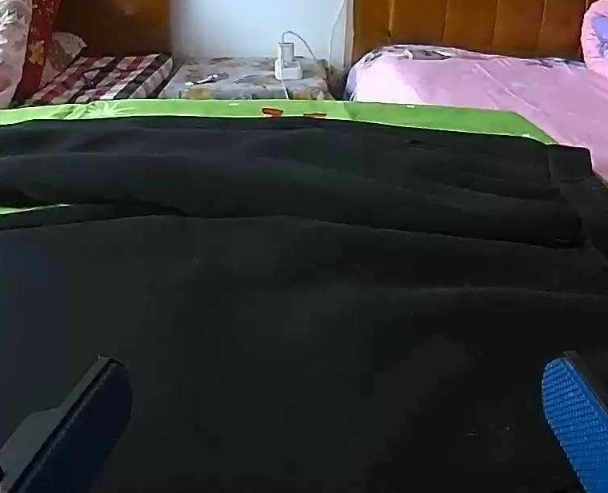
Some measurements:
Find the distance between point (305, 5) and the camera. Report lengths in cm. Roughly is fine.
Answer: 156
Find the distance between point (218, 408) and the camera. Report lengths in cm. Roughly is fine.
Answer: 21
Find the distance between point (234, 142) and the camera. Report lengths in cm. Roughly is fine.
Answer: 44
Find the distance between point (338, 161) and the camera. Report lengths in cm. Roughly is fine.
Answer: 40
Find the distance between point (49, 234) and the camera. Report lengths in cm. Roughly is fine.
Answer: 31
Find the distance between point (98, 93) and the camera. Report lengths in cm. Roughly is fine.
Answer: 125
